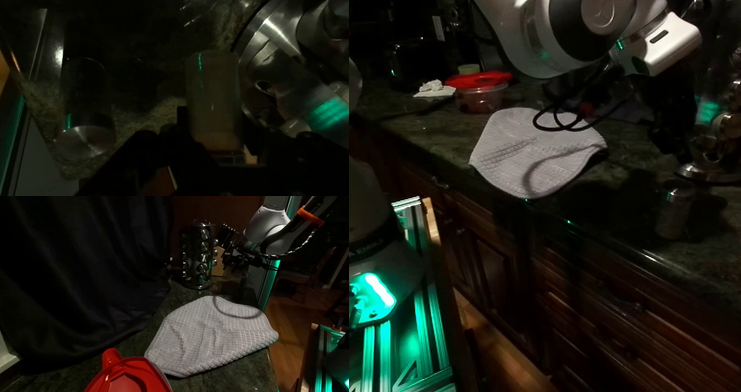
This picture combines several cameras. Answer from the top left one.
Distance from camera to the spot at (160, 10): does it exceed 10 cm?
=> Yes
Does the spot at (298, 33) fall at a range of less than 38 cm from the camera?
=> Yes
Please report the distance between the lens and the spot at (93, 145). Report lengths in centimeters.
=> I'd say 15.4 cm.
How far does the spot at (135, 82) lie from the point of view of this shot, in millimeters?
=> It's roughly 240 mm from the lens.
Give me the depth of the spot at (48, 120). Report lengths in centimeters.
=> 23.9 cm from the camera.
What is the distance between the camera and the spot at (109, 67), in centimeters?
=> About 21.5 cm from the camera.
